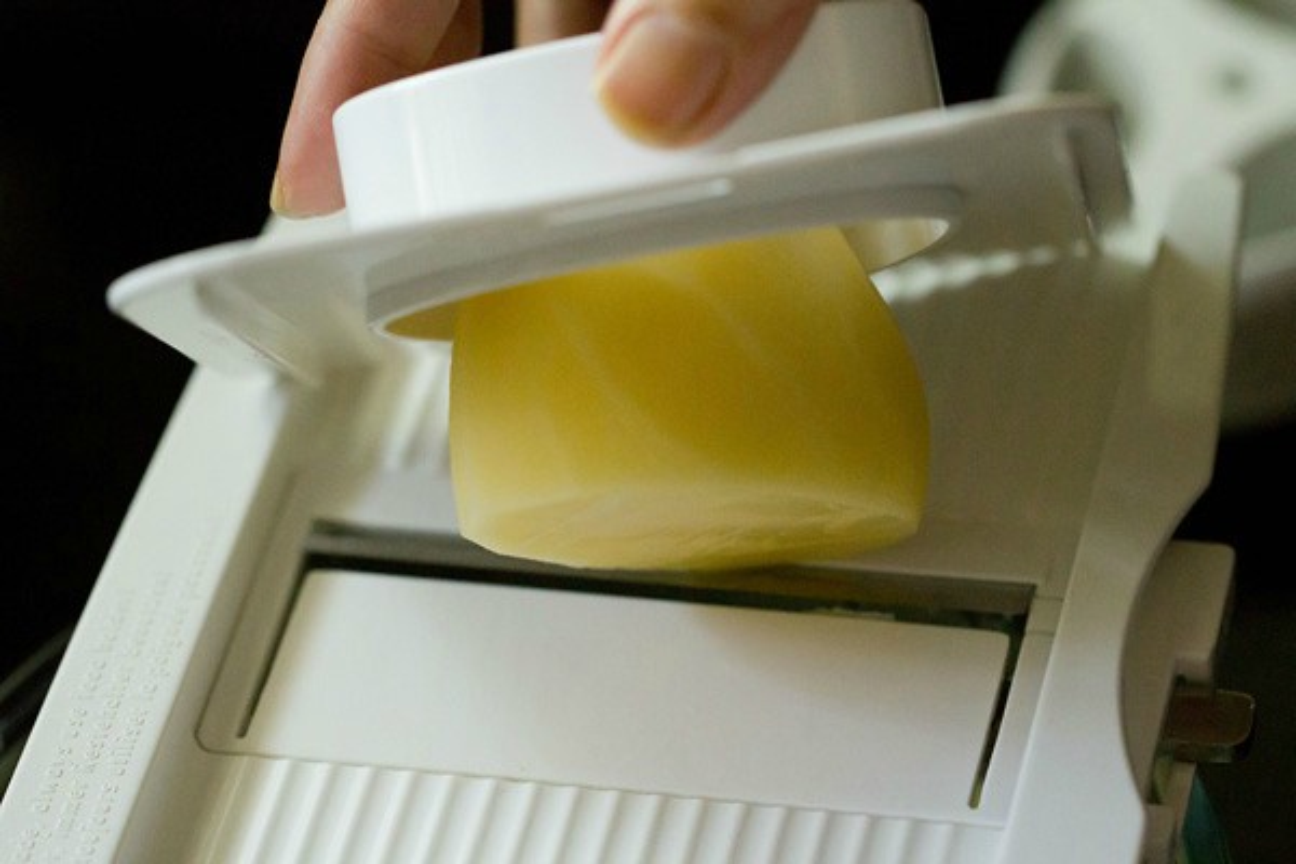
[INFO] distance camera to the yellow potato seen at (x=687, y=411): 33.3 centimeters.
